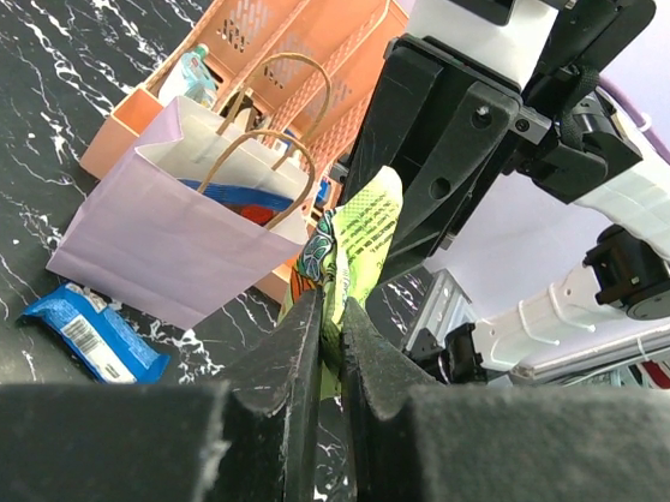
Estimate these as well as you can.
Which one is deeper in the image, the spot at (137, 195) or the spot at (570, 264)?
The spot at (570, 264) is the farther one.
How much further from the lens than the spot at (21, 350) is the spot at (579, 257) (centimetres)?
Close to 47.2 centimetres.
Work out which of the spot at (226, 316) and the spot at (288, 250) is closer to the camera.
I'd say the spot at (288, 250).
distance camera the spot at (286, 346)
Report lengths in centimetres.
The spot at (286, 346) sits about 9.7 centimetres away.
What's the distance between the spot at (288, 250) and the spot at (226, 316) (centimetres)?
That's roughly 20.5 centimetres.
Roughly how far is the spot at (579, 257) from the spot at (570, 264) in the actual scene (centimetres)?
Approximately 2.1 centimetres.
